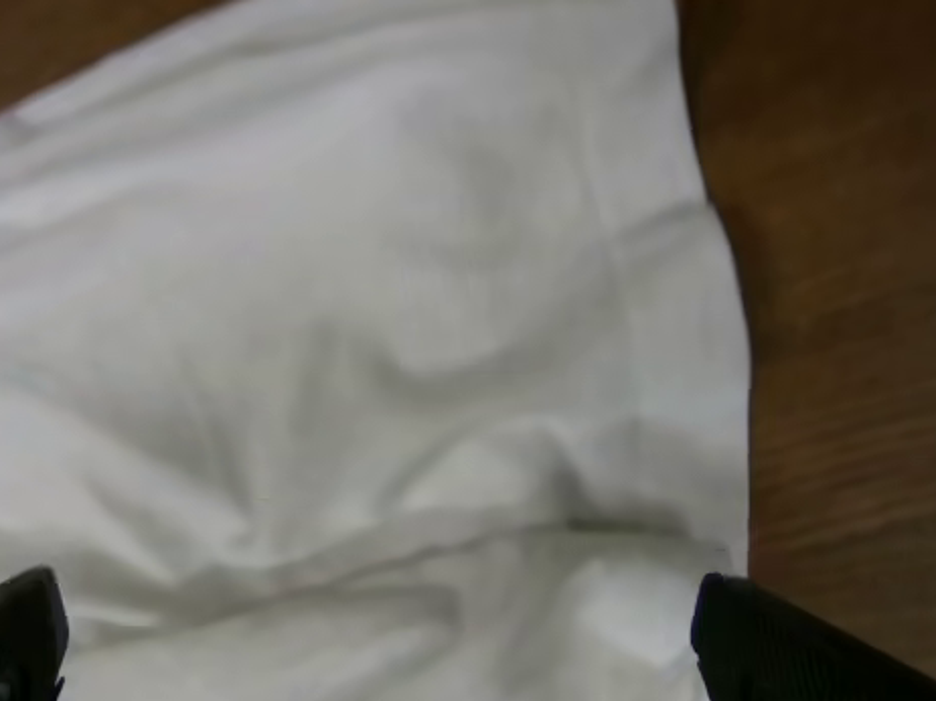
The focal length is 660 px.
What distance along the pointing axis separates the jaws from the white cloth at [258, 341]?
114 millimeters
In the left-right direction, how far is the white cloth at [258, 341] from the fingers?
Left: 42 millimeters
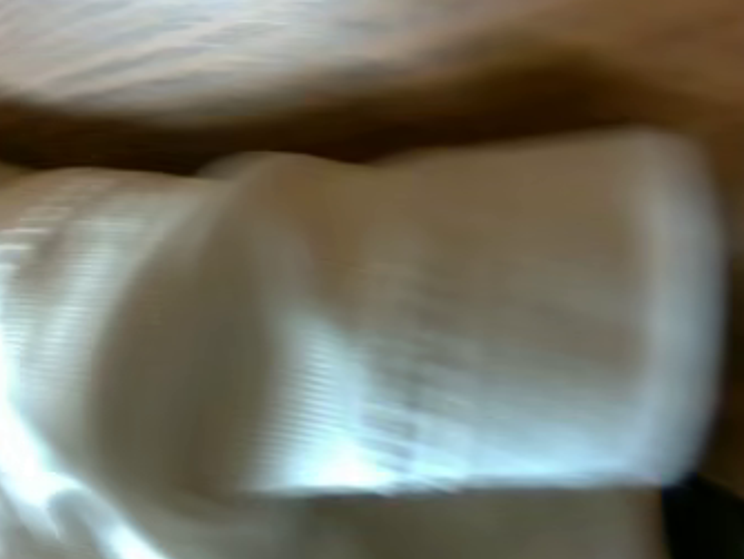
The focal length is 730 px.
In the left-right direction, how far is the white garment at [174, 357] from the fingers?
Left: 15 millimeters
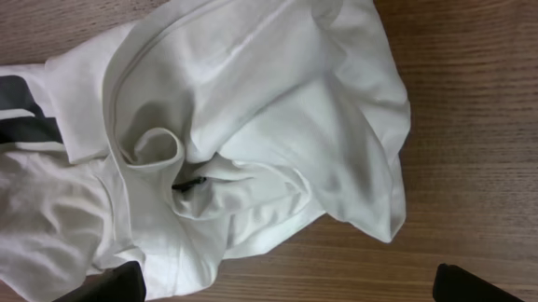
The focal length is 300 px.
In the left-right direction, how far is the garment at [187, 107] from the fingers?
Left: 60 millimeters
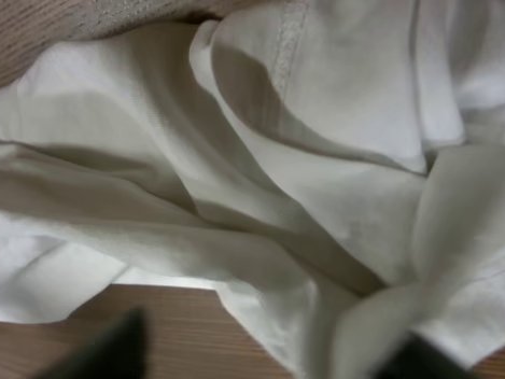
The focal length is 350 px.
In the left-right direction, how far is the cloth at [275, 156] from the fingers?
Right: 3 millimeters
